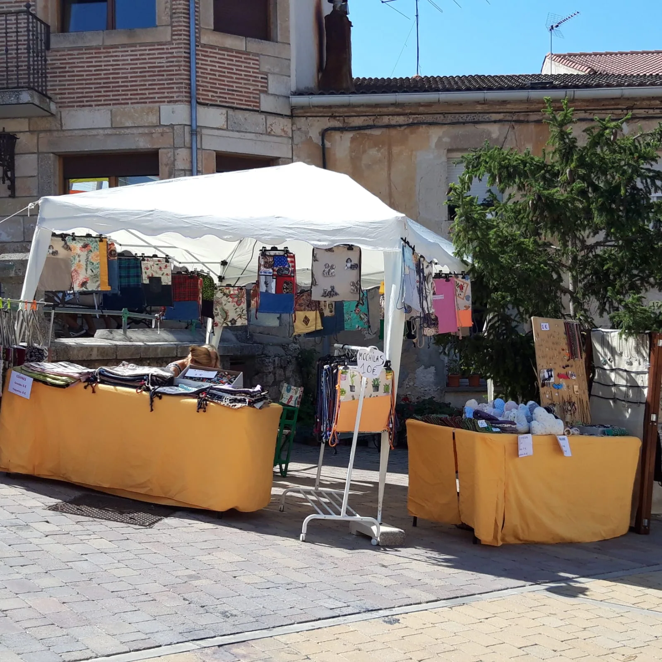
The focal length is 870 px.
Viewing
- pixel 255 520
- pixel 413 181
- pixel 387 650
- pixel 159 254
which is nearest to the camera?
pixel 387 650

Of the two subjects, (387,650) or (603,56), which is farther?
(603,56)

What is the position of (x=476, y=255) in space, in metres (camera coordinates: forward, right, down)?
(8.02, 1.34, -0.70)

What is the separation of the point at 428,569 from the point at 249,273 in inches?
204

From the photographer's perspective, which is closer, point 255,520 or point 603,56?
point 255,520

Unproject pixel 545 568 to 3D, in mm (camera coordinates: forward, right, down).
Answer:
(6172, 1524, 1686)

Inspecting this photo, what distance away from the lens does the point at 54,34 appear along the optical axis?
13.7 meters

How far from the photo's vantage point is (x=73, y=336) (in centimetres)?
1091

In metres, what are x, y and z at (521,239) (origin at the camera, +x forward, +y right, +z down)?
(8.19, 1.80, -0.86)

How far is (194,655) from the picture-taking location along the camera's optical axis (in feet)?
13.3

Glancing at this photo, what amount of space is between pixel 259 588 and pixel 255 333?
27.7ft

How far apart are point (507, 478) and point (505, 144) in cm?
892

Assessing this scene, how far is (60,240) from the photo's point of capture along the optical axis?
7934 millimetres

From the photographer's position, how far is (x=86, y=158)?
1406cm

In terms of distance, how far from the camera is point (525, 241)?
8.16 metres

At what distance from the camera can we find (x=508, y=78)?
15680mm

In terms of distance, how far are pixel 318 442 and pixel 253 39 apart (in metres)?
6.58

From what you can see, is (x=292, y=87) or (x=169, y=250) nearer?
(x=169, y=250)

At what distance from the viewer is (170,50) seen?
13.5 meters

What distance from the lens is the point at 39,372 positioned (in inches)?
292

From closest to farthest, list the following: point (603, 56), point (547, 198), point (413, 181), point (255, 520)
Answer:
1. point (255, 520)
2. point (547, 198)
3. point (413, 181)
4. point (603, 56)

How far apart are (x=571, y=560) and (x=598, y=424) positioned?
6.33 feet

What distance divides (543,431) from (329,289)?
2.31 meters
